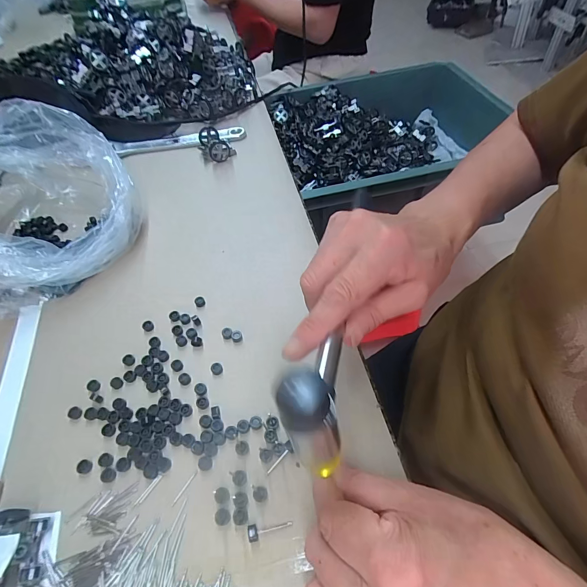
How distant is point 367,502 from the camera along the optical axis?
0.194 metres

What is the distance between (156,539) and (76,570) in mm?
48

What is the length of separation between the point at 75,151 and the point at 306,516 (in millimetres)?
418

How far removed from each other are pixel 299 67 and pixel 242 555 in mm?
974

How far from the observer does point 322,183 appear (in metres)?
0.613

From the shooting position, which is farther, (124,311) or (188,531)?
(124,311)

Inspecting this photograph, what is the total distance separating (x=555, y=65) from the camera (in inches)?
73.21

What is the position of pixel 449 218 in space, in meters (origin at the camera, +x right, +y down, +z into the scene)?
(0.112, -0.054, 0.245)

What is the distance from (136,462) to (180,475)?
0.034 metres

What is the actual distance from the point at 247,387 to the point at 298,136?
0.530 metres

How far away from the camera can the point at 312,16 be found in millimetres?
728

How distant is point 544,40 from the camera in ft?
6.790

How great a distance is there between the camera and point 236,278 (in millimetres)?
338

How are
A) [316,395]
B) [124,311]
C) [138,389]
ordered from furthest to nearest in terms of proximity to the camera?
[124,311]
[138,389]
[316,395]

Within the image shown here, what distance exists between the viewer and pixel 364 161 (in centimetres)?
59.5

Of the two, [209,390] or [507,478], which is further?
[209,390]

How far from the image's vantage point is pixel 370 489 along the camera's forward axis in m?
0.197

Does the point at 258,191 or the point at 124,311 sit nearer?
the point at 124,311

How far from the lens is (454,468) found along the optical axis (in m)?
0.242

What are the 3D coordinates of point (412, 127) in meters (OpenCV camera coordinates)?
(0.280, -0.391, 0.805)

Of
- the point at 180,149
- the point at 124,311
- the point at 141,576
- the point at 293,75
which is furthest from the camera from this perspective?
the point at 293,75

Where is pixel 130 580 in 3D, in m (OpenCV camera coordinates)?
(-0.097, 0.171, 0.203)

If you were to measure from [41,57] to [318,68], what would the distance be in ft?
1.917
